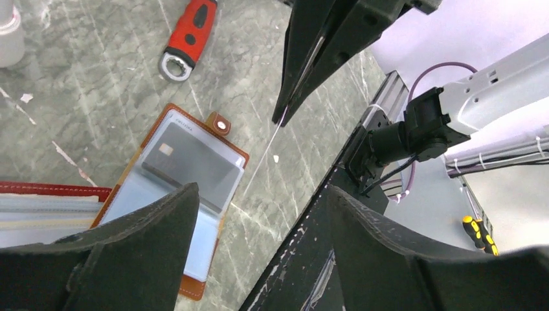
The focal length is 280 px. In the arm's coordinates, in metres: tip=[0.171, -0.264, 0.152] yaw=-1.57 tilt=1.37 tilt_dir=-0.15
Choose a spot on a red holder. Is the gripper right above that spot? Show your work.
Red holder: pixel (46, 190)
Where the gripper would land: (169, 227)
Gap right in the image ≈ -0.094 m
Gap up in the image ≈ 0.011 m
Image right, in the arm's axes = (cos(yaw), sin(yaw)) = (cos(-1.57), sin(-1.57)) = (0.001, -1.000)
Image up, in the arm's axes = (-sin(yaw), cos(yaw)) = (1.000, 0.001)
Move = gap right × image right + gap up × image up = -0.094 × (0.001, -1.000) + 0.011 × (1.000, 0.001) = (0.011, 0.094) m
Goal = tip + move = (0.171, -0.264) + (0.011, 0.094) = (0.182, -0.170) m
Distance to move = √(0.011² + 0.094²) = 0.095 m
Lined up (within 0.02 m)? 0.095 ≥ 0.02, so no
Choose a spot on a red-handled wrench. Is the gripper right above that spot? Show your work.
Red-handled wrench: pixel (188, 35)
Where the gripper would land: (169, 227)
Gap right in the image ≈ -0.023 m (measured in the arm's xy plane; from this camera angle, the point appears right of the landing spot)
Gap up in the image ≈ 0.199 m
Image right, in the arm's axes = (cos(yaw), sin(yaw)) = (cos(-1.57), sin(-1.57)) = (0.001, -1.000)
Image up, in the arm's axes = (-sin(yaw), cos(yaw)) = (1.000, 0.001)
Move = gap right × image right + gap up × image up = -0.023 × (0.001, -1.000) + 0.199 × (1.000, 0.001) = (0.199, 0.023) m
Goal = tip + move = (0.171, -0.264) + (0.199, 0.023) = (0.370, -0.241) m
Distance to move = √(0.199² + 0.023²) = 0.200 m
Lined up (within 0.02 m)? 0.200 ≥ 0.02, so no
